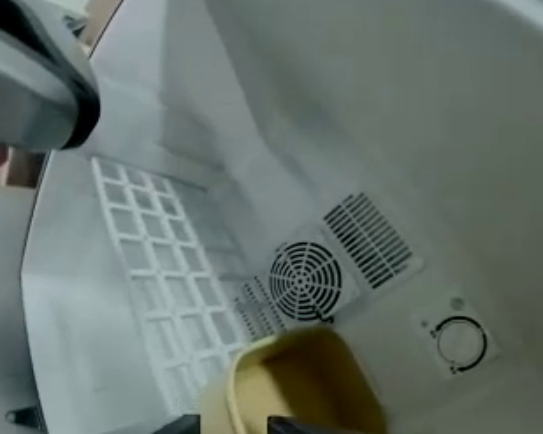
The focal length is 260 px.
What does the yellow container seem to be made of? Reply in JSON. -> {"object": "yellow container", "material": "plastic"}
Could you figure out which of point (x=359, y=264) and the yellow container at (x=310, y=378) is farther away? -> Point (x=359, y=264) is deeper.
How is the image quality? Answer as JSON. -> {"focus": "slightly soft", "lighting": "dim and uneven", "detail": "low"}
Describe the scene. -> The camera looks into a pale, smooth-walled compartment that resembles the inside of a fridge or freezer. A white grid-like rack, a round vented grille, slotted vents and a circular control are visible inside. A yellow container sits at the bottom of the view, near the dark tips of the gripper.
